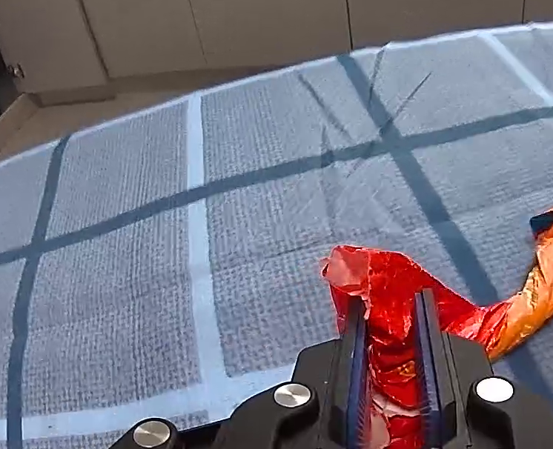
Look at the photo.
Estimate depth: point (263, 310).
0.171 meters

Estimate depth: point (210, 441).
0.078 meters

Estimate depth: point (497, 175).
0.194 meters

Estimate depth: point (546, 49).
0.261 meters

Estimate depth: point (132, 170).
0.258 meters

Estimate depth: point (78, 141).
0.296 meters

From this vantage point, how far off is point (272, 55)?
1.162 meters

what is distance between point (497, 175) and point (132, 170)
0.198 meters

